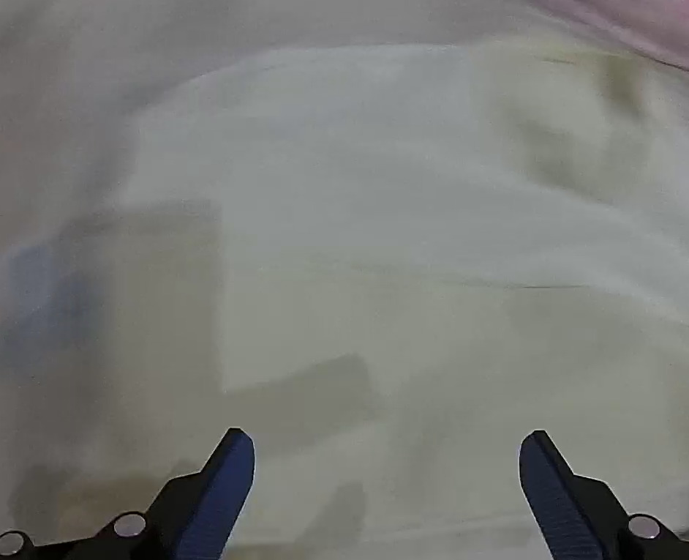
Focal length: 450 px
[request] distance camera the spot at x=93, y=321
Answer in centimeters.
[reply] 16.9 cm
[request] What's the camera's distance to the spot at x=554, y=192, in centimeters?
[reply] 20.2 cm
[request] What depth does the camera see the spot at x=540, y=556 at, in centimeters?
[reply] 15.1 cm
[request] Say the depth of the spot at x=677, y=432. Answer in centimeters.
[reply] 16.7 cm
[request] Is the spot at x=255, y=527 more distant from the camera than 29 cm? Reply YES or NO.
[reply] NO
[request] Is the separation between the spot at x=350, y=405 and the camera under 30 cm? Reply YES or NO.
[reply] YES
